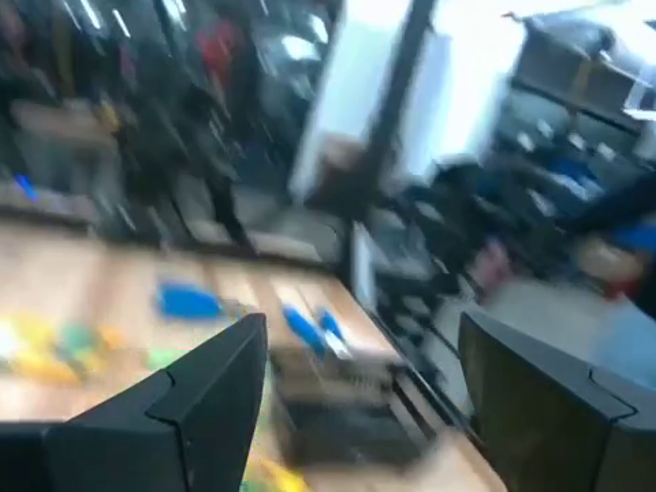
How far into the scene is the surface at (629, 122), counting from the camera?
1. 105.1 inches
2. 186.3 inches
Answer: 2
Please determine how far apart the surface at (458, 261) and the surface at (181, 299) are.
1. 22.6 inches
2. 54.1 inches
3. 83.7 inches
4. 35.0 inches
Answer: 1
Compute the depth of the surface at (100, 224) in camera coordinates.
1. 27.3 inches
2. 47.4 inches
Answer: 1
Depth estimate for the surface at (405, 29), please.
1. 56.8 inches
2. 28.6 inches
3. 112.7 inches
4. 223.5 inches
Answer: 2
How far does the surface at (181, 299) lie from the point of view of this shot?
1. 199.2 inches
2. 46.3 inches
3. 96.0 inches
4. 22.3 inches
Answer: 4
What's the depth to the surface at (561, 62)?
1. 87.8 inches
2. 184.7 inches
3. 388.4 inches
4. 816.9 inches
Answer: 2
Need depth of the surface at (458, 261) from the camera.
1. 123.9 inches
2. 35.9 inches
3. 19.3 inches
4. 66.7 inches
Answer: 2
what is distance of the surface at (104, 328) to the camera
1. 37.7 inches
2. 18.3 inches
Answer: 2
